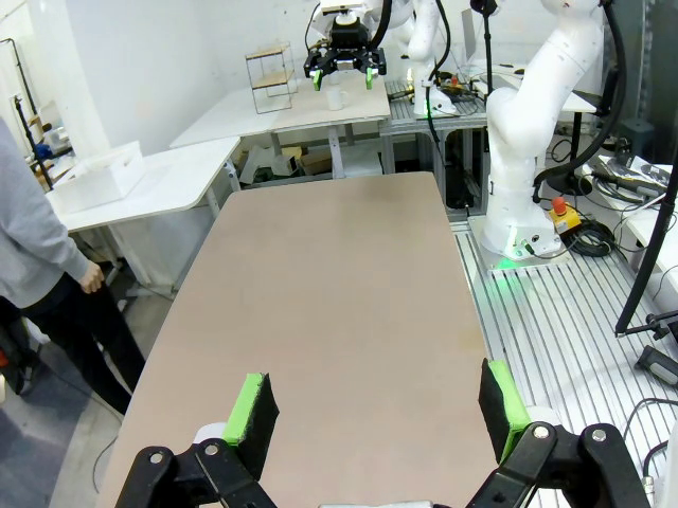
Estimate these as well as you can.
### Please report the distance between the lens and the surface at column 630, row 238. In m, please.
0.829 m

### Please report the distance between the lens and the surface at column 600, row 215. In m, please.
0.978 m

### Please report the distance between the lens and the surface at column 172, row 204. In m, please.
1.156 m

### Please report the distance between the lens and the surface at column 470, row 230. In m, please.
1.041 m

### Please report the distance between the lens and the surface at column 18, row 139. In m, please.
1.926 m

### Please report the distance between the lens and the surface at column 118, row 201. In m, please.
1.270 m

